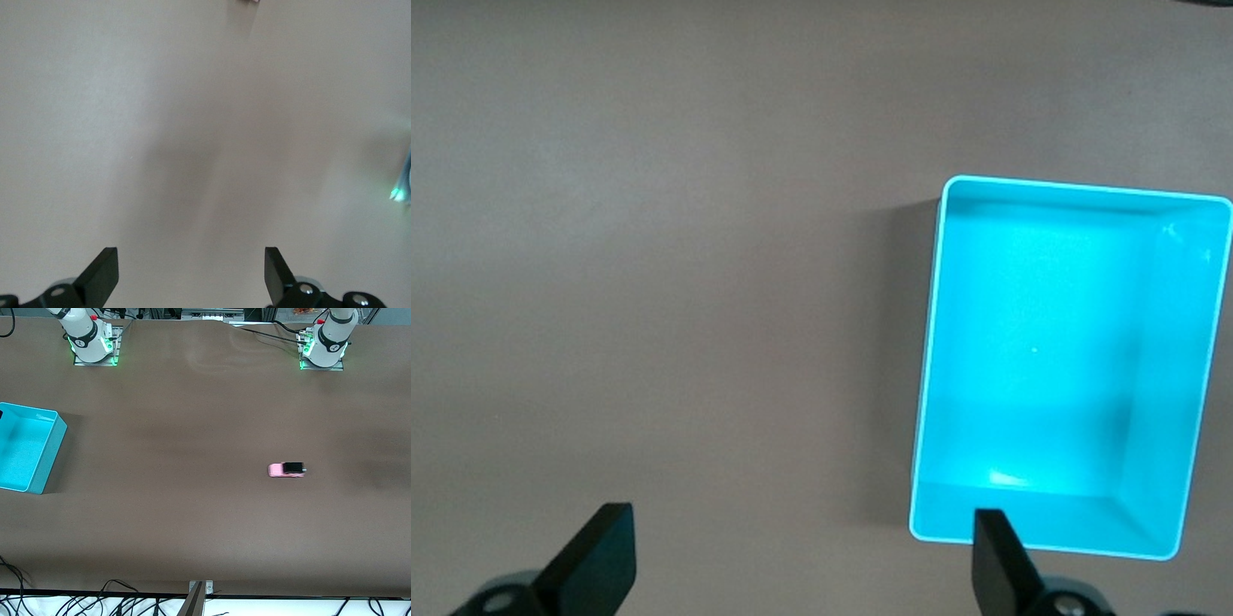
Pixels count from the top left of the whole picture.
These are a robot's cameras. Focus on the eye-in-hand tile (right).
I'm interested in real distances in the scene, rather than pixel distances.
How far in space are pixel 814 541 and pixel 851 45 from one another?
1.676 ft

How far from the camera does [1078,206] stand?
1.796 feet

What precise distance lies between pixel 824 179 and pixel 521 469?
1.477 ft

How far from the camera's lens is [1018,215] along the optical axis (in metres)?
0.560

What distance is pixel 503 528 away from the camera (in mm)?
647

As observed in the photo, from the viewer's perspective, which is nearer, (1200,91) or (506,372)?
(1200,91)

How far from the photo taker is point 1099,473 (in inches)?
23.17

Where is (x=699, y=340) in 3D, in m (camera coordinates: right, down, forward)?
(-0.126, 0.034, 0.603)

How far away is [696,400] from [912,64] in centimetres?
40.2

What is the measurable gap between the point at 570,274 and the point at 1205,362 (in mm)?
601

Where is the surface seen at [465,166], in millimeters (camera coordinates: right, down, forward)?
(-361, -144, 596)

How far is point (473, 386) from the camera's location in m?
0.627

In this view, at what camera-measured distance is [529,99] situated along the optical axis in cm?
58.2

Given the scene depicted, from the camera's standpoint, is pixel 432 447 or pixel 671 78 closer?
pixel 671 78

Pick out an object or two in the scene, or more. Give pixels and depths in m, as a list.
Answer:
- bin [1068,364]: 0.576 m

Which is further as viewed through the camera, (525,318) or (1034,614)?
(525,318)

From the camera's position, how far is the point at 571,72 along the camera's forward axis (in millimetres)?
576

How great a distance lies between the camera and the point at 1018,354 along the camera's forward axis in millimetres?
579
